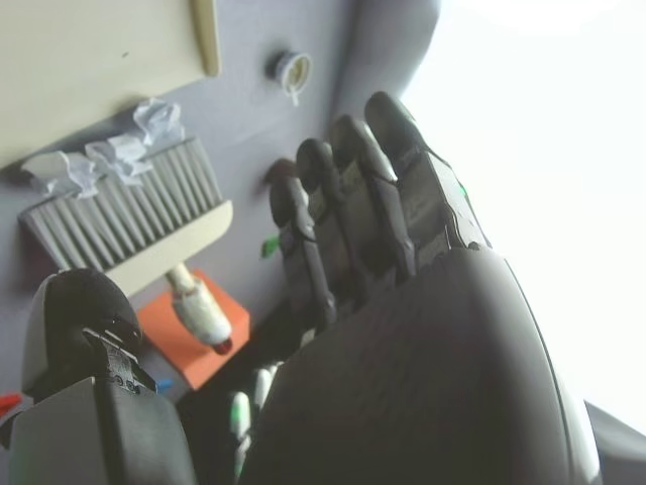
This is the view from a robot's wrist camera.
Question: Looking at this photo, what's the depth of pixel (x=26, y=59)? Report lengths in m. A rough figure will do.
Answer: Around 0.18 m

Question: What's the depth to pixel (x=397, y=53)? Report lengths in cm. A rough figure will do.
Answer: Around 39 cm

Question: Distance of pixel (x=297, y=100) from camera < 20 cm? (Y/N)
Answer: N

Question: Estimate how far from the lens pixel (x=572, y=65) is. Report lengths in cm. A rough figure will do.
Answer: Around 31 cm

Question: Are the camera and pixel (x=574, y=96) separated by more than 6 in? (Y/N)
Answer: Y

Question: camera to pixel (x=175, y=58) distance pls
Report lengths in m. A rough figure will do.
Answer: Around 0.25 m

